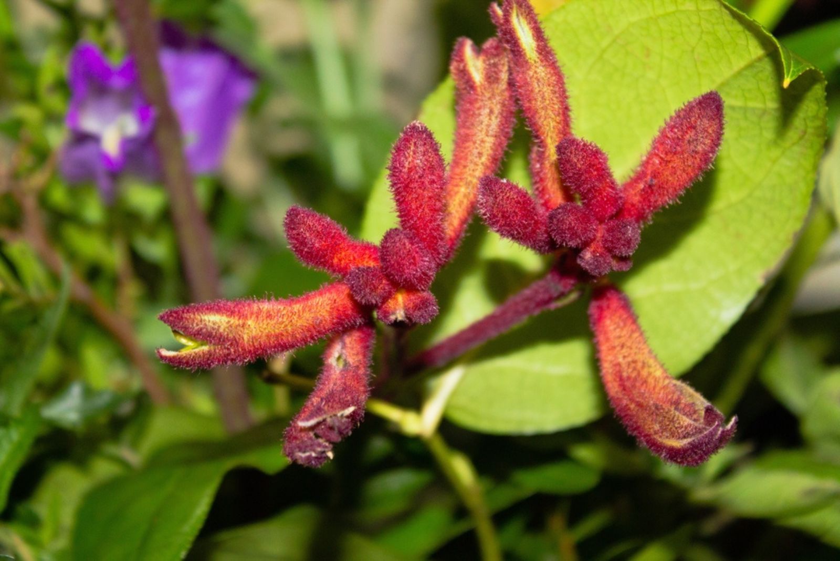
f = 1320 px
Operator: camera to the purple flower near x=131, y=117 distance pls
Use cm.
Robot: 27 cm.
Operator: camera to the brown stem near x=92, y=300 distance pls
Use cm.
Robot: 25 cm.
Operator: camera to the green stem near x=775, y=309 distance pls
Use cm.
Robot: 24 cm.
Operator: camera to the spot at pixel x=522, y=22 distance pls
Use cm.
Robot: 18 cm.
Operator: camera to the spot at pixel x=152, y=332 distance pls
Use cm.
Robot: 28 cm.
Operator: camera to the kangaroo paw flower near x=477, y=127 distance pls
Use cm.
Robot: 19 cm.
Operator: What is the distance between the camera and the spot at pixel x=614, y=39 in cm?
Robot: 20 cm.
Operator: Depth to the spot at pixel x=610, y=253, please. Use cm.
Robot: 18 cm.
